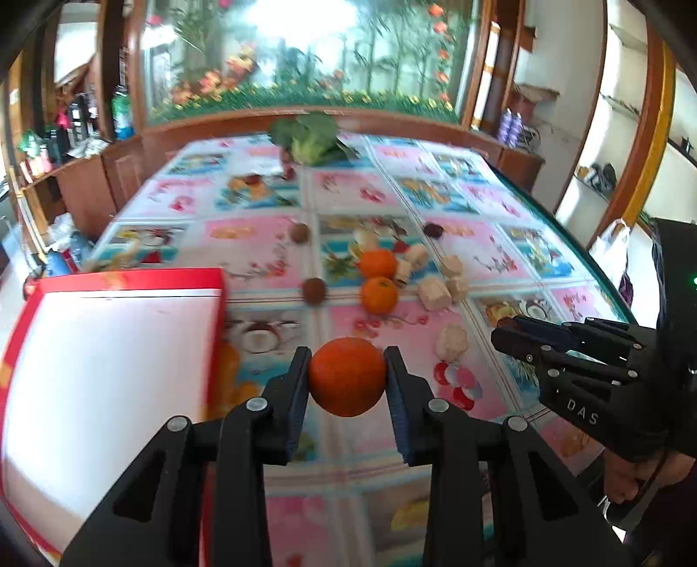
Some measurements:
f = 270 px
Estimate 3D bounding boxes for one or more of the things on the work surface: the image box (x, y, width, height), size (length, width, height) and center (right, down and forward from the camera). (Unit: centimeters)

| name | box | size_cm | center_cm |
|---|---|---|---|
| brown round nut | [301, 278, 26, 28] | [1.8, 1.5, 2.0] | [-2.8, 0.9, 22.0] |

